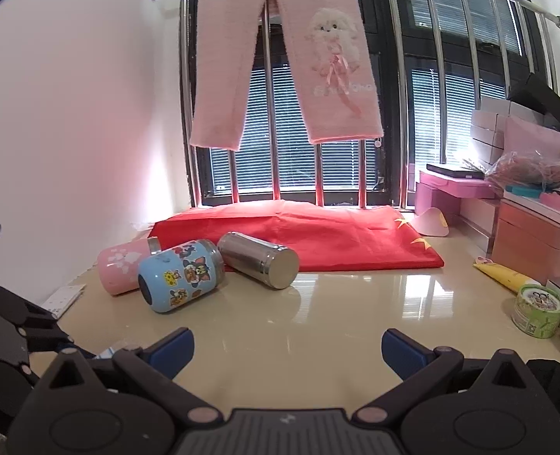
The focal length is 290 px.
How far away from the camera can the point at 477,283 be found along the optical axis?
0.39 metres

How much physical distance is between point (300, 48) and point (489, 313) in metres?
0.75

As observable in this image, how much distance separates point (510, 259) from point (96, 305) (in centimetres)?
72.6

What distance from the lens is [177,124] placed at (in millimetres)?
938

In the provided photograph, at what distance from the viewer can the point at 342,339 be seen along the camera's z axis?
30.4 cm

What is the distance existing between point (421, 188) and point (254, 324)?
2.110ft

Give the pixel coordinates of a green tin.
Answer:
[540, 310]

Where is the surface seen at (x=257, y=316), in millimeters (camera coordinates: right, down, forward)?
(-29, 115, 361)

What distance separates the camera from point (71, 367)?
64 mm

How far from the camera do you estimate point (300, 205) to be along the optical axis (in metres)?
0.78

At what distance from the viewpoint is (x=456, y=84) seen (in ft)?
2.35

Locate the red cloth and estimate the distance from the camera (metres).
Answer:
(327,235), 0.603 metres

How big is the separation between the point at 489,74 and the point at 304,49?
63.3 cm

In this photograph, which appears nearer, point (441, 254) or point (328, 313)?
point (328, 313)

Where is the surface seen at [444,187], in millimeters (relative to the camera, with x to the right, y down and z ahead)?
(400, -110, 627)

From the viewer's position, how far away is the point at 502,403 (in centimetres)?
4.4

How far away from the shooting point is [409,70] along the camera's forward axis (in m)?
0.77

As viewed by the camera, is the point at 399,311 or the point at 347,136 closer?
the point at 399,311

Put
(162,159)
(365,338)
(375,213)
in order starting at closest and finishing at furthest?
(365,338) < (375,213) < (162,159)
